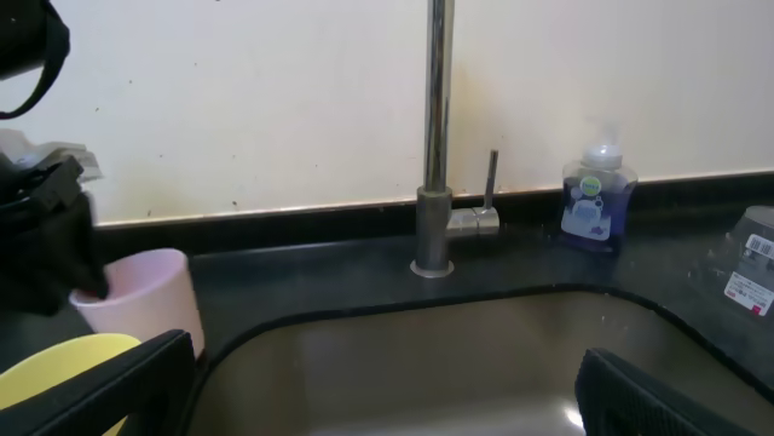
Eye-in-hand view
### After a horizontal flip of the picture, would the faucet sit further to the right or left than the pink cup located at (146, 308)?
left

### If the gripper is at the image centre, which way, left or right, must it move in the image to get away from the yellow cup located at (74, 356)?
right

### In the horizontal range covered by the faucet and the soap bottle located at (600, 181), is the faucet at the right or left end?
left

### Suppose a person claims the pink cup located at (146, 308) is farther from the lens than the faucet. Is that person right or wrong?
wrong

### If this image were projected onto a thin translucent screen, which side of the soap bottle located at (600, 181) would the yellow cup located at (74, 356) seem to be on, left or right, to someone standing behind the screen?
right

